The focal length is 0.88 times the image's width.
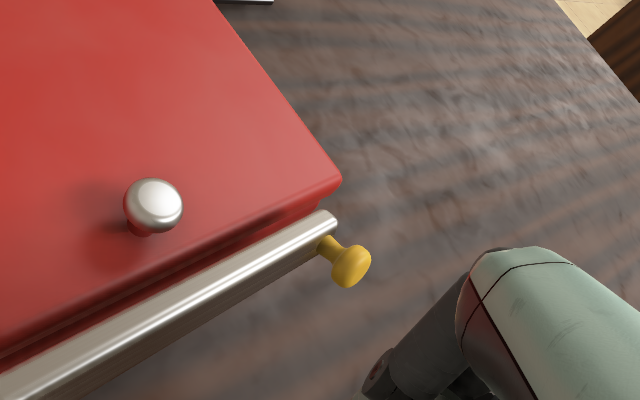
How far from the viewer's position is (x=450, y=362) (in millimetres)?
145

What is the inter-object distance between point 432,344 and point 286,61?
310 mm

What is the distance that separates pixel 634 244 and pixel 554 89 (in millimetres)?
212

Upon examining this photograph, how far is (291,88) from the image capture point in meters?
0.403

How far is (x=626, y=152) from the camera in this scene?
69.8 cm

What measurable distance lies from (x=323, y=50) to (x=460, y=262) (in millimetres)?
196

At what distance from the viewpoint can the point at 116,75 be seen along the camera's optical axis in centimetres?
23.1

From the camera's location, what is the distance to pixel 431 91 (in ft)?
1.680

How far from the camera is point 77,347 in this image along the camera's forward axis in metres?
0.153

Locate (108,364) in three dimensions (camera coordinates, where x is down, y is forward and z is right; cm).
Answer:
(4.6, 15.8, -5.9)

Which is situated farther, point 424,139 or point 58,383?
point 424,139

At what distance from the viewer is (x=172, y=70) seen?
0.250 meters

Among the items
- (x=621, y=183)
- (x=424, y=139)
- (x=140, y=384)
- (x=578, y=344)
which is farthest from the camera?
(x=621, y=183)

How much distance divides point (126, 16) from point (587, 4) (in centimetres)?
472.8

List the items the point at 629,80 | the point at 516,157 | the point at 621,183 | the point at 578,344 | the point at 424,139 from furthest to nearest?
the point at 629,80 → the point at 621,183 → the point at 516,157 → the point at 424,139 → the point at 578,344

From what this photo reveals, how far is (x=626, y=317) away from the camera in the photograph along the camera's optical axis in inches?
3.97

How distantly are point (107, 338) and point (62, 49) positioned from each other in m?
0.125

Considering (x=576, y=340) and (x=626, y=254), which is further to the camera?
(x=626, y=254)

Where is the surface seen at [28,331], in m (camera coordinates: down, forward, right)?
(0.038, 0.165, -0.085)

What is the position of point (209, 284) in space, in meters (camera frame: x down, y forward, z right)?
(0.028, 0.185, -0.036)

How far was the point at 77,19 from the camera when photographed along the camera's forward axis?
23.6 cm

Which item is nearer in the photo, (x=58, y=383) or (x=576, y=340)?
(x=576, y=340)

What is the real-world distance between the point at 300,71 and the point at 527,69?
1.191 feet
